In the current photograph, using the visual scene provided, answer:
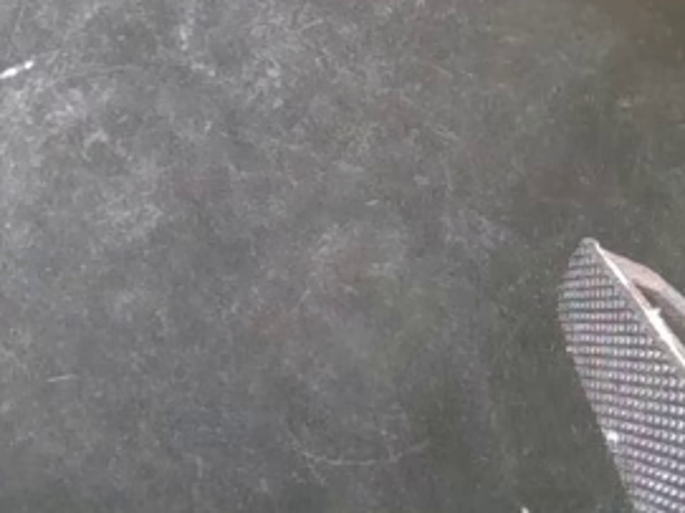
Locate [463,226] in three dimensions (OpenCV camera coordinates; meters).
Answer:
(0.029, -0.007, 0.212)

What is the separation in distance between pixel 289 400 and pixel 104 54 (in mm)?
120

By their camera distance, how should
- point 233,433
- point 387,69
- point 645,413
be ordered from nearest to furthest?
1. point 645,413
2. point 233,433
3. point 387,69

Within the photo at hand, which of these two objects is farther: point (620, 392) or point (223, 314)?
point (223, 314)

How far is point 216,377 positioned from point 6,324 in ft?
0.21

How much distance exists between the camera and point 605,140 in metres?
0.21

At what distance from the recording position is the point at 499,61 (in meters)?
0.23

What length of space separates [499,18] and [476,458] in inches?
4.52

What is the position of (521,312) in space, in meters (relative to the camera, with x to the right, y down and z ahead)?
(0.041, 0.013, 0.203)

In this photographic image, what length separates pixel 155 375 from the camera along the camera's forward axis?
21.0 cm

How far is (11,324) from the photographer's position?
0.22 metres

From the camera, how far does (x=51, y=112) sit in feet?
0.79

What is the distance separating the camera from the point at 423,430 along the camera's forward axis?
0.647 feet

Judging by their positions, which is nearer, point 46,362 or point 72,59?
point 46,362

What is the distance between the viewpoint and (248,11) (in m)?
0.24

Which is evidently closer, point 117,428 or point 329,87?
point 117,428

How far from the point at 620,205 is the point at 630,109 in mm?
25

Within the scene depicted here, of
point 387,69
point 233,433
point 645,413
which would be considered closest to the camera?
point 645,413

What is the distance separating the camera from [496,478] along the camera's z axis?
0.19m

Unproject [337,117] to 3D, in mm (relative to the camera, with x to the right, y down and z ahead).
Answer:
(-2, -37, 227)

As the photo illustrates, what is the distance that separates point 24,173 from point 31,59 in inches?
1.53

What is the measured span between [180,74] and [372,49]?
0.181 ft

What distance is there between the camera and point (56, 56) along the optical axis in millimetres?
246
